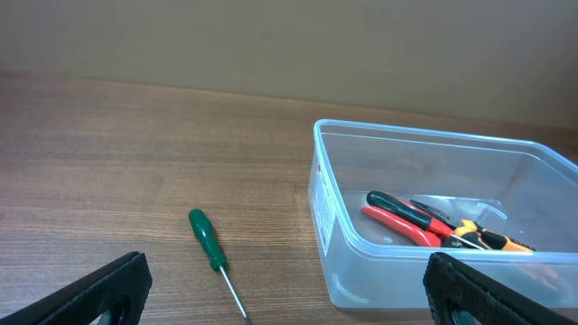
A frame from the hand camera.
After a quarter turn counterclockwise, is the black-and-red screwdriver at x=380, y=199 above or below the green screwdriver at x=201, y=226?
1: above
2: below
1
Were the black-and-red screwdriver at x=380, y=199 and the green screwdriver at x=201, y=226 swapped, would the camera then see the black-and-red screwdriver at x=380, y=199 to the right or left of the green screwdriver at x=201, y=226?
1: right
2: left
2
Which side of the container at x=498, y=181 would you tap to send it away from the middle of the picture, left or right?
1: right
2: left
2
